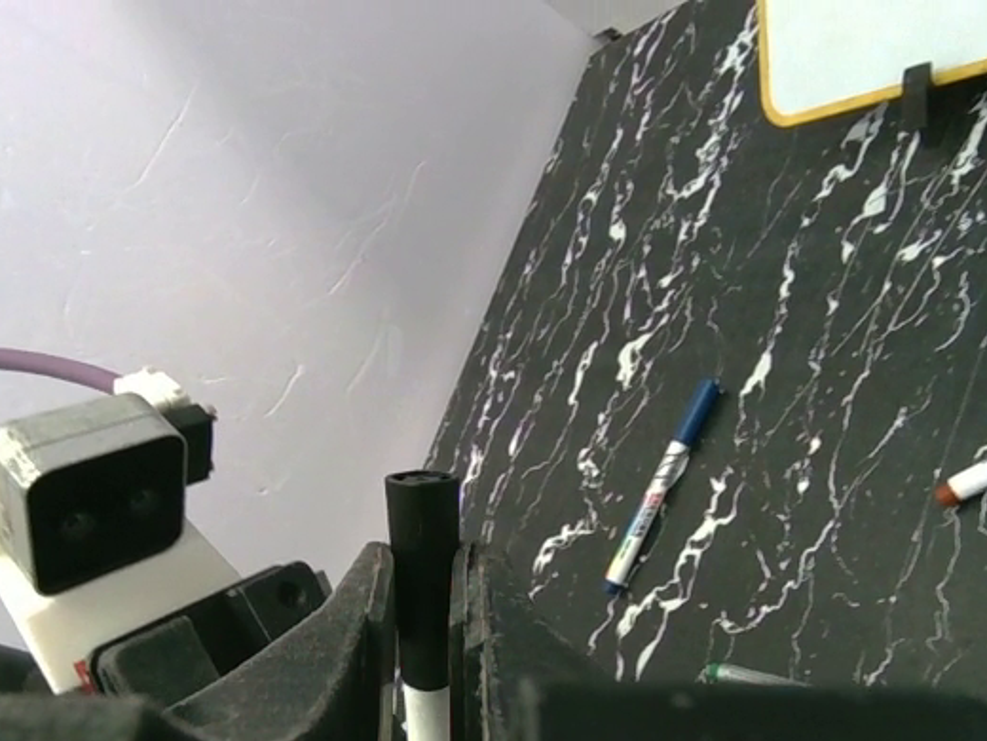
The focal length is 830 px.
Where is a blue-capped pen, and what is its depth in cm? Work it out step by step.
Position in the image: (674, 460)
Edges: (609, 591), (715, 380)
Size in pixels = sqrt((715 - 609)^2 + (591 - 380)^2) = 236 px
Actual size ≈ 14.1 cm
Depth = focal length * actual size / size in pixels = 830 * 14.1 / 236 = 49.6 cm
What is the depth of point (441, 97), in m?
0.803
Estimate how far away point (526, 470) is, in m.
0.643
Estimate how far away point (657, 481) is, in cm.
49.6
